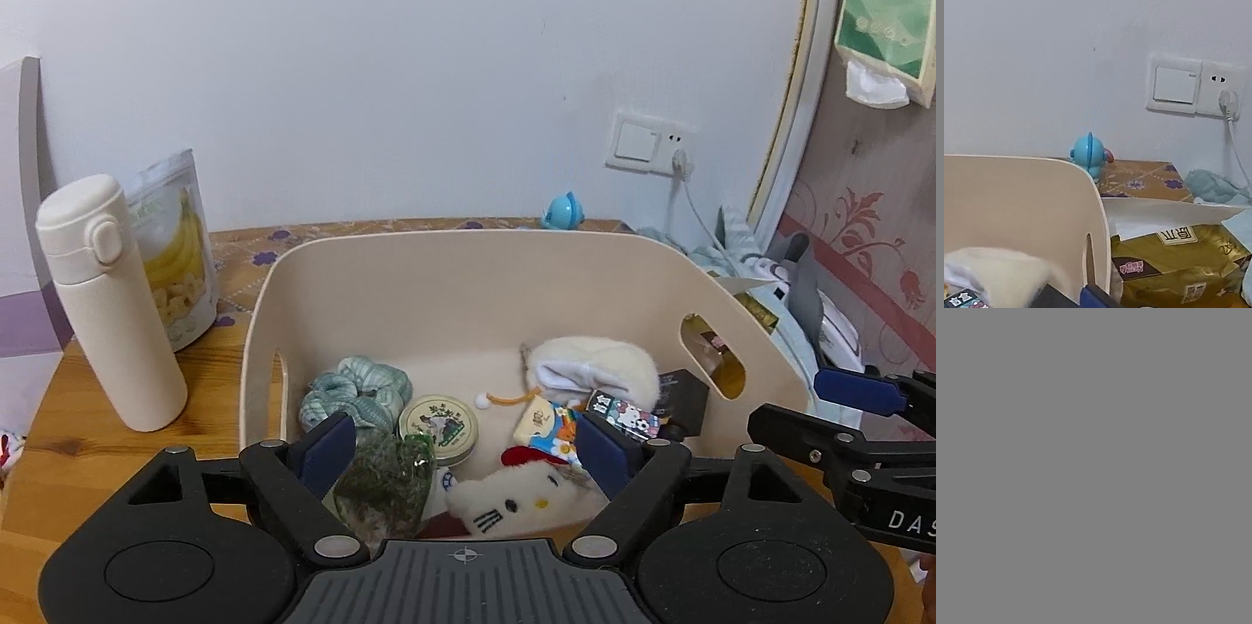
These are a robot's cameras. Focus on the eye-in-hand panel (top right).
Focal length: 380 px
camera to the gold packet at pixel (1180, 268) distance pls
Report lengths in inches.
approx. 11.6 inches
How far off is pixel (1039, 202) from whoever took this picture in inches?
approx. 13.1 inches
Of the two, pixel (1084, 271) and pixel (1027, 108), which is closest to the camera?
pixel (1084, 271)
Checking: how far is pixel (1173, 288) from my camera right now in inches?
approx. 11.3 inches
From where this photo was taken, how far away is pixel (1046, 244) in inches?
approx. 13.4 inches
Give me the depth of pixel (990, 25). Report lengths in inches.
approx. 21.1 inches
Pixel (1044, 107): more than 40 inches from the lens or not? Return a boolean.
false
